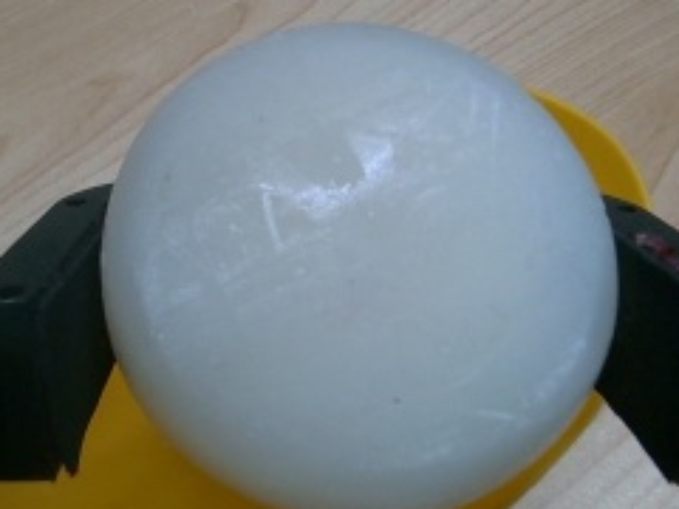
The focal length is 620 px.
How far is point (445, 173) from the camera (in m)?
0.073
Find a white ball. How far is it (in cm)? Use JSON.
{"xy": [360, 278], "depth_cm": 7.0}
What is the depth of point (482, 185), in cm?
7.3
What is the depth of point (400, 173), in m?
0.072
